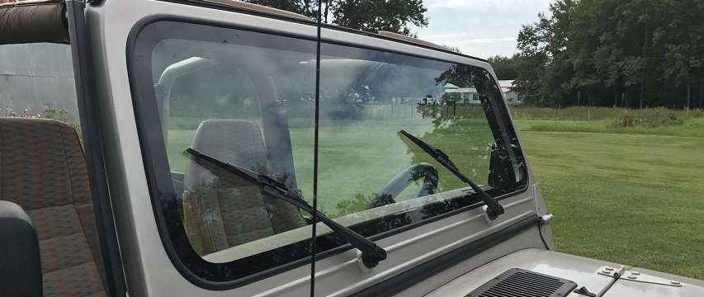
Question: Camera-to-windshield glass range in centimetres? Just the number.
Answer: 206

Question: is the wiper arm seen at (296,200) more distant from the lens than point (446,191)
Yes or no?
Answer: no

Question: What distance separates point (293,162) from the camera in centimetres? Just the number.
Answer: 202

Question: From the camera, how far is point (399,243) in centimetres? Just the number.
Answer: 215

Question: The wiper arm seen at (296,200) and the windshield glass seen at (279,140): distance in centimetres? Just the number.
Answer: 25

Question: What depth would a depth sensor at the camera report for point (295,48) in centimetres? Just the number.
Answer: 199

